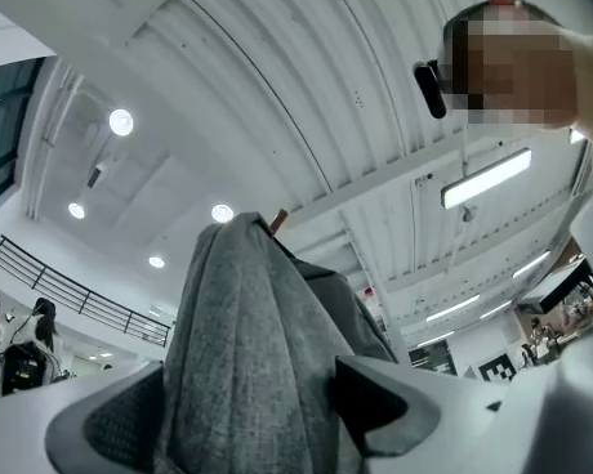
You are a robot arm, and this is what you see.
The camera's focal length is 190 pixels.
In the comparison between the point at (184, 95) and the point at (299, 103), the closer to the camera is the point at (184, 95).
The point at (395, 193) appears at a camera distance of 201 centimetres.
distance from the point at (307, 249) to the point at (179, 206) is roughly 152 centimetres
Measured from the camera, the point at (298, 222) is 192 centimetres away.
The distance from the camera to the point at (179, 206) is 171 centimetres.
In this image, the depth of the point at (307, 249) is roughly 240 centimetres.
